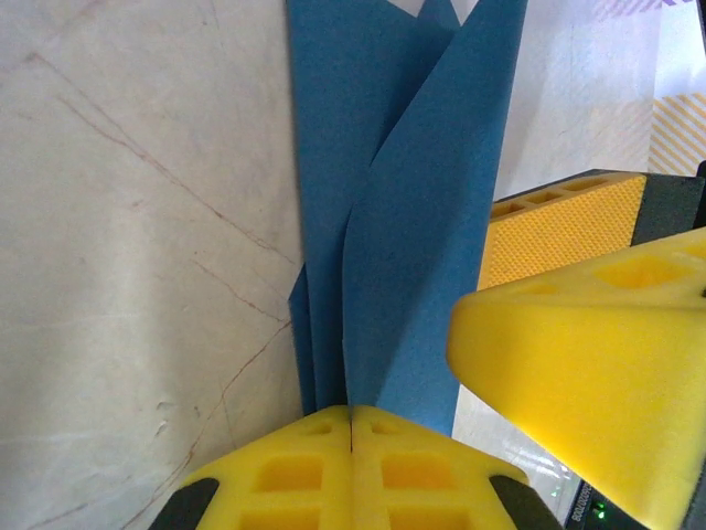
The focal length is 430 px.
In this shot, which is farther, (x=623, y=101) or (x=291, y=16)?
(x=623, y=101)

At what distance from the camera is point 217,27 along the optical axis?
0.06m

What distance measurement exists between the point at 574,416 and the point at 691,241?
0.04 m

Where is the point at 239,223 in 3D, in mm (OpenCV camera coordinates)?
(-18, -7, 71)

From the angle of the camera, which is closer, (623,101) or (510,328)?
(510,328)

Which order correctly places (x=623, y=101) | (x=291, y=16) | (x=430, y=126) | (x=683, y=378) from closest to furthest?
(x=683, y=378) < (x=291, y=16) < (x=430, y=126) < (x=623, y=101)

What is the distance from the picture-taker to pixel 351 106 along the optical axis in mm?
85

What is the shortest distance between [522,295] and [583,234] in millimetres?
56

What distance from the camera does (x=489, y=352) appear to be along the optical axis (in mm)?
71

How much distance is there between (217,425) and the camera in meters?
0.07

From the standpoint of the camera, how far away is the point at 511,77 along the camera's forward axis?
10.5cm

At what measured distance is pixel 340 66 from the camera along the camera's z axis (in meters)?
0.08

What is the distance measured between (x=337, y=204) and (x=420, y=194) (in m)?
0.02

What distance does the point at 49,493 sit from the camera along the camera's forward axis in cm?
5.4

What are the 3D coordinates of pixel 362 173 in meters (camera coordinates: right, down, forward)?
(0.003, -0.019, 0.089)

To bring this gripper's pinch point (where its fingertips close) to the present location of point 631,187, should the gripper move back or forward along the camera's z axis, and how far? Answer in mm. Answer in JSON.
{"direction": "forward", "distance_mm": 18}

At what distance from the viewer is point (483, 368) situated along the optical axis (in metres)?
0.07

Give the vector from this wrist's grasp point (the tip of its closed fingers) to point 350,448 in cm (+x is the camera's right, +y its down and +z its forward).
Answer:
(0.0, -0.5, -2.1)

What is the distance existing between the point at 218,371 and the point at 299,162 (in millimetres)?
39

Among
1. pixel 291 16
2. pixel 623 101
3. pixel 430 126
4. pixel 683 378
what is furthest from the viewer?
pixel 623 101

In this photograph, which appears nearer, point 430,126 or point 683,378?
point 683,378

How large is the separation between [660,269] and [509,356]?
0.03m

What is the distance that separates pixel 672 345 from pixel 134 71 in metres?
0.08

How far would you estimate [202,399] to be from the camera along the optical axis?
0.07 m

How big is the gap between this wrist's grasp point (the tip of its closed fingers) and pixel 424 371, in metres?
0.03

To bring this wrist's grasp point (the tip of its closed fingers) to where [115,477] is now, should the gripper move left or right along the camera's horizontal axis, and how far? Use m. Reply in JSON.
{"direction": "left", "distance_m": 0.033}

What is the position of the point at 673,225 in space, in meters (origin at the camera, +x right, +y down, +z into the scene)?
(0.086, -0.011, 0.113)
